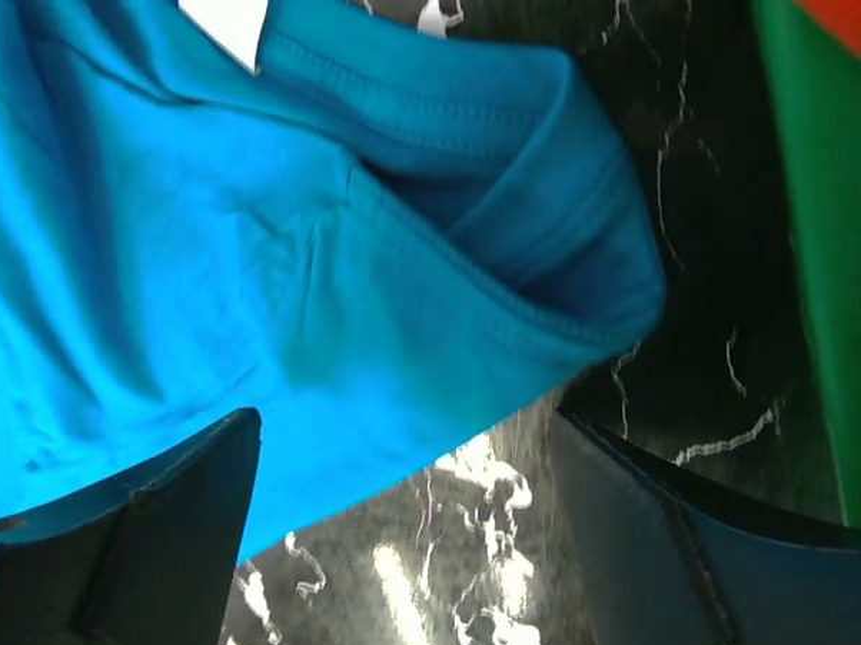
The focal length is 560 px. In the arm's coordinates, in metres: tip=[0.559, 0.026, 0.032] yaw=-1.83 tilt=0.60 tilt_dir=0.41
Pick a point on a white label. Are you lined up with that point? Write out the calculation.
White label: at (223, 22)
Where the gripper would land, going straight down: (413, 408)
Offset right in the picture ≈ -0.053 m
Offset up in the picture ≈ 0.097 m
Picture right, in the arm's axes = (cos(yaw), sin(yaw)) = (cos(-1.83), sin(-1.83)) = (-0.256, -0.967)
Picture up, in the arm's axes = (-sin(yaw), cos(yaw)) = (0.967, -0.256)
Move = offset right × picture right + offset up × picture up = -0.053 × (-0.256, -0.967) + 0.097 × (0.967, -0.256) = (0.107, 0.026) m
Target = tip + move = (0.559, 0.026) + (0.107, 0.026) = (0.666, 0.052) m
Length of the move = √(0.107² + 0.026²) = 0.110 m
Lined up (within 0.02 m)? 0.110 ≥ 0.02, so no
